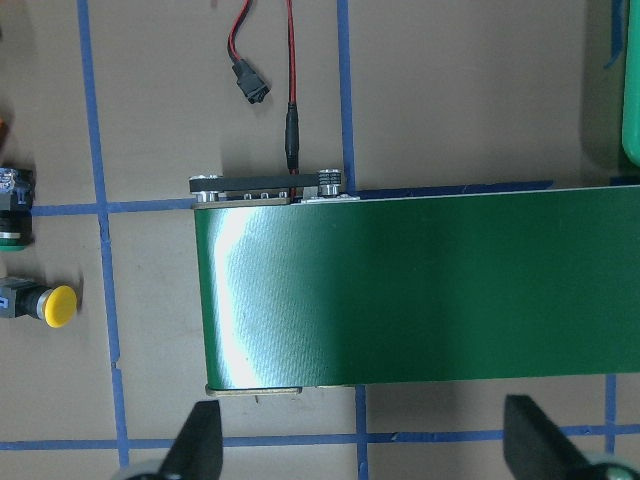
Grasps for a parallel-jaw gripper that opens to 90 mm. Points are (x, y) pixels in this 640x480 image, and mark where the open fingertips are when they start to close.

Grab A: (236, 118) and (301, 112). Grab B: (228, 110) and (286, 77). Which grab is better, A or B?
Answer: B

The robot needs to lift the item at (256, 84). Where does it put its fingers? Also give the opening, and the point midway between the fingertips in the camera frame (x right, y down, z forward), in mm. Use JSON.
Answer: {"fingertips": [[230, 95], [267, 67]], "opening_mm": 42, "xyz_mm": [-67, -147, 424]}

